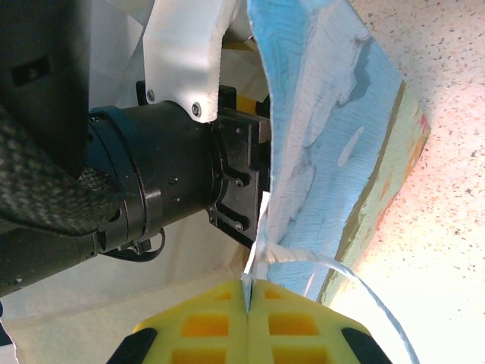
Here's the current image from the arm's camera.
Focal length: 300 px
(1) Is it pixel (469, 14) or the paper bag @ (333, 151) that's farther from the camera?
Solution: pixel (469, 14)
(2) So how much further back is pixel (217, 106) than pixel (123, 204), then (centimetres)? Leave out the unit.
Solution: 2.8
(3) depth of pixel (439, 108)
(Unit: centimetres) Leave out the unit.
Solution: 26.4
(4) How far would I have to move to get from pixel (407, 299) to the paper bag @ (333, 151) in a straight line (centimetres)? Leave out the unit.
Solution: 23.0
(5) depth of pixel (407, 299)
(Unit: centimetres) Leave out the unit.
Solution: 28.3
